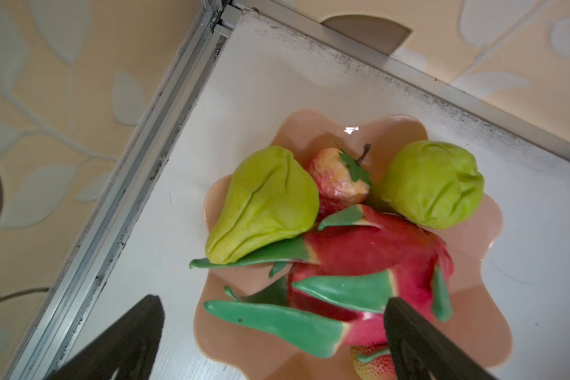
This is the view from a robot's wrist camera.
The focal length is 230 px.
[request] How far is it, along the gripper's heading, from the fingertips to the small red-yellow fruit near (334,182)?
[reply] 3.8 inches ahead.
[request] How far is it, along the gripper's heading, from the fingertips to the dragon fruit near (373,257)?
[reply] 1.9 inches ahead.
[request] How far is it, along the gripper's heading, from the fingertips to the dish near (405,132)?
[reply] 4.9 inches ahead.
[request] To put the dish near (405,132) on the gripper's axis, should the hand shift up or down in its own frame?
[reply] You'd move up.
